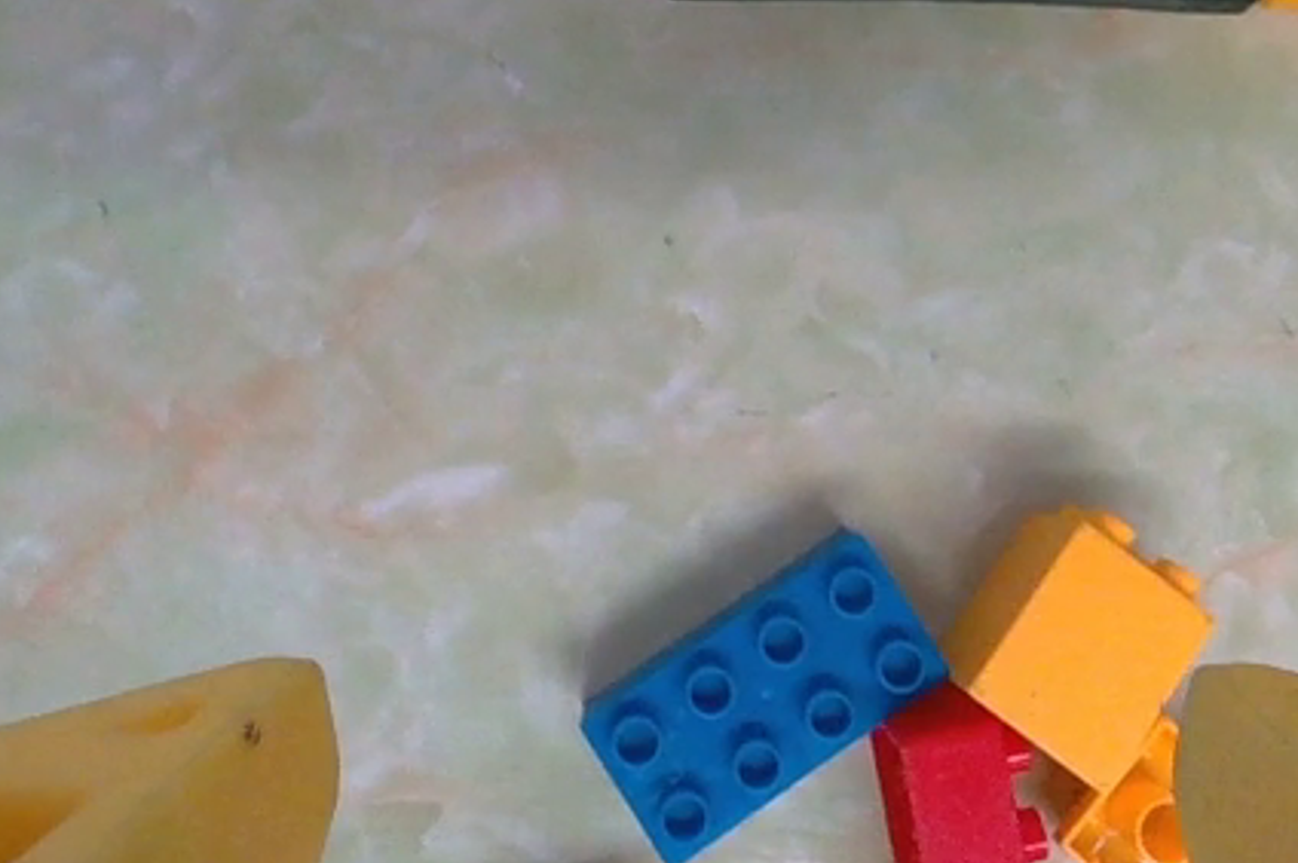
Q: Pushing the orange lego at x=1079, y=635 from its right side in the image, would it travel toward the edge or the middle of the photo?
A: the middle
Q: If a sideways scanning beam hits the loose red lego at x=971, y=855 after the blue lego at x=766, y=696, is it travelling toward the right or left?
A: right
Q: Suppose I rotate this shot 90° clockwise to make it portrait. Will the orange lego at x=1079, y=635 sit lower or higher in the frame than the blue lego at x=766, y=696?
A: lower
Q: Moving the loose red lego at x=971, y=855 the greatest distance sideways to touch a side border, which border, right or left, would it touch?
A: left
